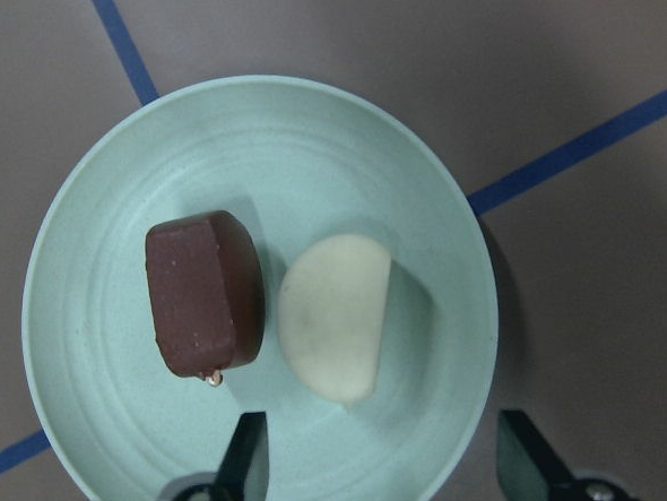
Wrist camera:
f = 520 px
farther item, the point at (x=354, y=394) vs the point at (x=554, y=275): point at (x=554, y=275)
camera depth of the point at (x=548, y=109) (cm): 22
the point at (x=580, y=104) camera distance (cm): 22
the point at (x=40, y=57) or the point at (x=421, y=308) farther away: point at (x=40, y=57)
distance camera to the point at (x=478, y=441) (cm): 22
the point at (x=554, y=275) / the point at (x=580, y=104) distance (cm): 7
straight-line distance the point at (x=354, y=394) to the point at (x=478, y=441) (cm): 7
